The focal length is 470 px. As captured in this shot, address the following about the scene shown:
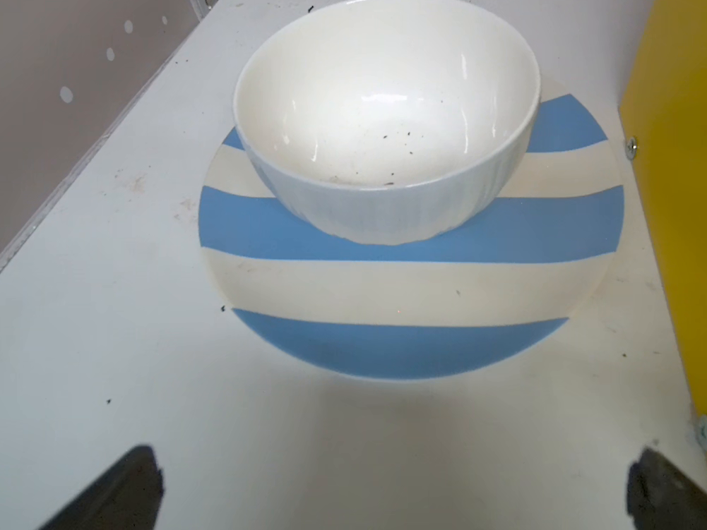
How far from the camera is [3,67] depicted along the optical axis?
302 millimetres

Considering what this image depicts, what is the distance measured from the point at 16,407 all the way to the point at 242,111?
0.141 metres

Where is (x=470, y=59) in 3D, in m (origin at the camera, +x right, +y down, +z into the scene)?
(0.054, -0.088, 0.205)

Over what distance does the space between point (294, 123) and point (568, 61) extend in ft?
0.591

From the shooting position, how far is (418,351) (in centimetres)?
18.6

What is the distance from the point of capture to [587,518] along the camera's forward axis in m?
0.155

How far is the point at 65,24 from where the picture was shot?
0.332 meters

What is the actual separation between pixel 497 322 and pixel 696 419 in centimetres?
7.3

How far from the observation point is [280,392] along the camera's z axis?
0.194 metres

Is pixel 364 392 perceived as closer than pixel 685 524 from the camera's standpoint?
No

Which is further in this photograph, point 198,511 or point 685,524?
point 198,511

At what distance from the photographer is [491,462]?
168mm

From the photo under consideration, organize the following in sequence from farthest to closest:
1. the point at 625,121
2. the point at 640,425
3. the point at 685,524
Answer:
the point at 625,121, the point at 640,425, the point at 685,524

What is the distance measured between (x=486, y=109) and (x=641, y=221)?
86mm

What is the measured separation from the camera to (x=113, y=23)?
369mm

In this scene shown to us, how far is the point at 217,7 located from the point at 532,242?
0.309 metres

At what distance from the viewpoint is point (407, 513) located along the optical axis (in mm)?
165

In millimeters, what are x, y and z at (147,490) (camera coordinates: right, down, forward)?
(-37, 38, 98)

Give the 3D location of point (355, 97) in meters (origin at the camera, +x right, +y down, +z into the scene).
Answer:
(0.002, -0.080, 0.233)

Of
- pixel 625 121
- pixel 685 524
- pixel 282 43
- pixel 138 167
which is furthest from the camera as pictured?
pixel 138 167

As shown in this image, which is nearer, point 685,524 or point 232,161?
point 685,524

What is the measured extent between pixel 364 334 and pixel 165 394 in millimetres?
80

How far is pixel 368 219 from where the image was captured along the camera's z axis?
16.3cm
